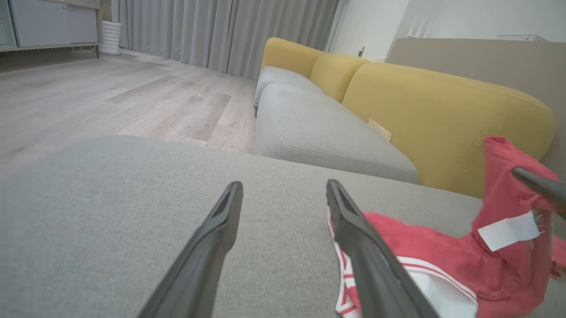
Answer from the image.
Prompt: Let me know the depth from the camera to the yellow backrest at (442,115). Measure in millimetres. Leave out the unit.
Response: 779

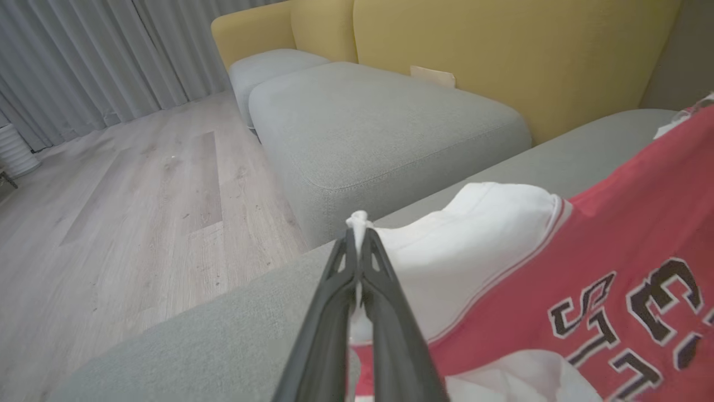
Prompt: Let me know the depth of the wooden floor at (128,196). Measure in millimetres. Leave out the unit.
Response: 1401

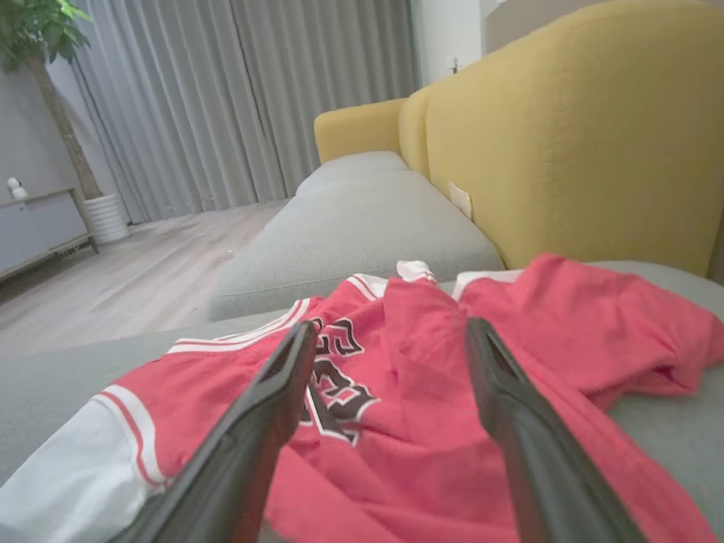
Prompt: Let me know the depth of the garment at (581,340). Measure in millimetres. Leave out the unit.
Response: 237

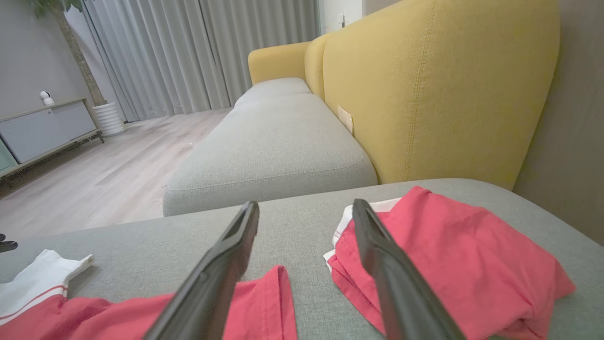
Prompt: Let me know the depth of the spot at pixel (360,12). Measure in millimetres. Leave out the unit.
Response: 1503

